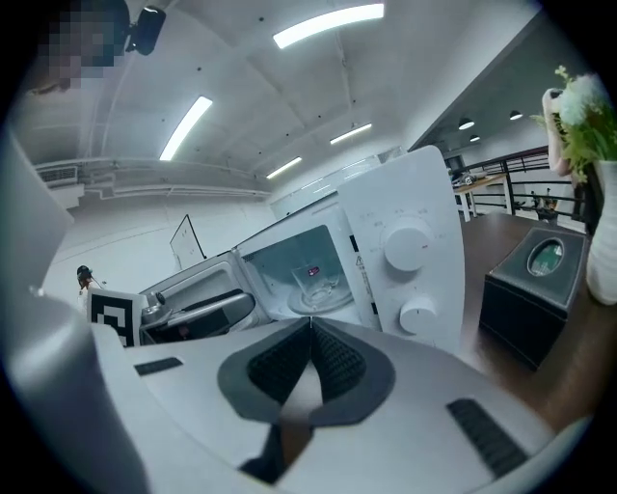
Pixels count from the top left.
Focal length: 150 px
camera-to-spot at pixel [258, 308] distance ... 38.7 cm.
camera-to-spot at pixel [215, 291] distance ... 32.1 cm.
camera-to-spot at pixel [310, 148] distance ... 472.9 cm.
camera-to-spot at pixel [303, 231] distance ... 22.0 cm.
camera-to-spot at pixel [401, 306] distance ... 13.9 cm.
